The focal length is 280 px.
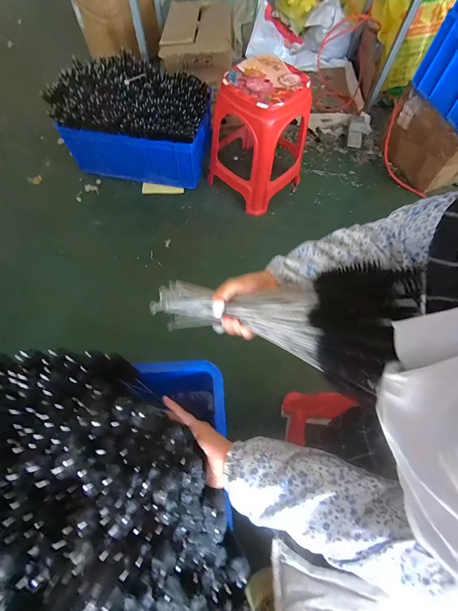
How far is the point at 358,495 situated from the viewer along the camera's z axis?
272 millimetres

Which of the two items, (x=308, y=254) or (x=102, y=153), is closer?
(x=308, y=254)

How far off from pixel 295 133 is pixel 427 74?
58.7 cm

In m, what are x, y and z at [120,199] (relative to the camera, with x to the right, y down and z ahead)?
(-0.520, -0.509, 1.364)

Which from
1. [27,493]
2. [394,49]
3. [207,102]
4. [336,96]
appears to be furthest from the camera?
[336,96]

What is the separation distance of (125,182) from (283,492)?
144.7 centimetres

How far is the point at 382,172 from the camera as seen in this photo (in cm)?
143.7

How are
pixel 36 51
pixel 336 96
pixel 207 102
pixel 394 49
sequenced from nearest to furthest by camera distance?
pixel 207 102
pixel 394 49
pixel 336 96
pixel 36 51

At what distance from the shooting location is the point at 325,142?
57.70 inches

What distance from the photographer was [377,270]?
0.338 metres

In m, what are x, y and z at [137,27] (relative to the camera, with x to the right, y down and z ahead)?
(-0.393, -1.188, 1.216)

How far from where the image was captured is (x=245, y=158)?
1.446 meters

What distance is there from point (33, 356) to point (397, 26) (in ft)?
6.923

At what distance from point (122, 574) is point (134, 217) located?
1.274 m

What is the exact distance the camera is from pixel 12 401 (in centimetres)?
42.1

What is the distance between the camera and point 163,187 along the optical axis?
1375 mm

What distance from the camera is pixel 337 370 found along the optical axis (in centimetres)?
29.1

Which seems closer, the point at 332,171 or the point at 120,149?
the point at 120,149

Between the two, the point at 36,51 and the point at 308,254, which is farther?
the point at 36,51

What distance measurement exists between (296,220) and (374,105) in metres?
0.940

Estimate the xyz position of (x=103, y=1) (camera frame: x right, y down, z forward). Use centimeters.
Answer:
(-61.5, -148.8, 139.2)

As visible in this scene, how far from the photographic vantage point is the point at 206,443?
0.362 meters

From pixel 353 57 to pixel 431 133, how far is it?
75.9 cm
